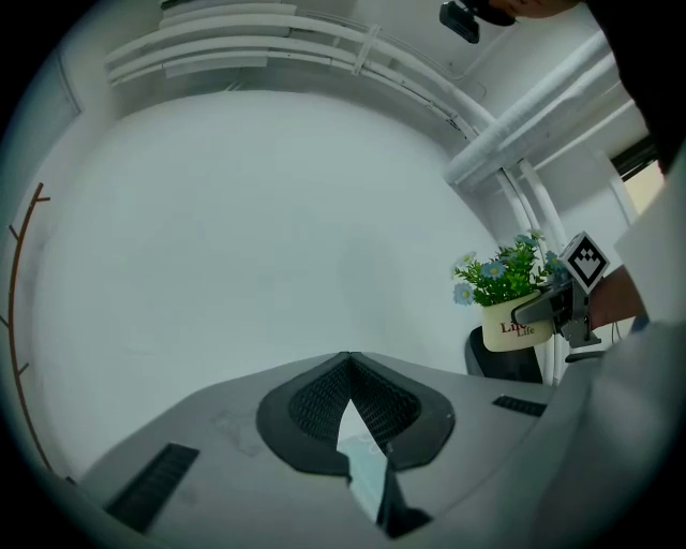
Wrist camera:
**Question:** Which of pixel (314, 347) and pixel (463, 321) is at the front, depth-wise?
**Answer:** pixel (314, 347)

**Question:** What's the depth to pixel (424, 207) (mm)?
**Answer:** 721

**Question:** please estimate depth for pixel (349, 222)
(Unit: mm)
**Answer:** 543

